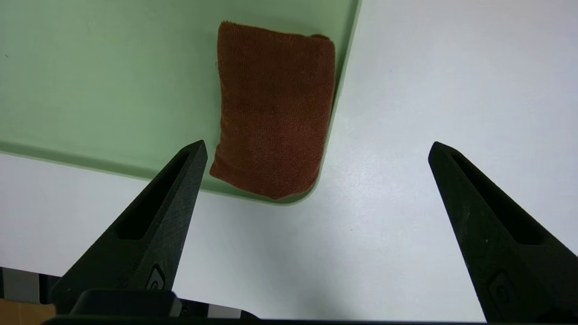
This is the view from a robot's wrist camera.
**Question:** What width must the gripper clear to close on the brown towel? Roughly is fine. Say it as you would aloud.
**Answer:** Eight centimetres.

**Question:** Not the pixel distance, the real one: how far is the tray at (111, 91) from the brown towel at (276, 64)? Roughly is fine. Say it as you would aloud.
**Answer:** Sixteen centimetres.

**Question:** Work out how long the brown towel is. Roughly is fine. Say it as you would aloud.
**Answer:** Twelve centimetres.

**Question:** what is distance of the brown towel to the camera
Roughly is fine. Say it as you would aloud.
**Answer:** Twenty centimetres.

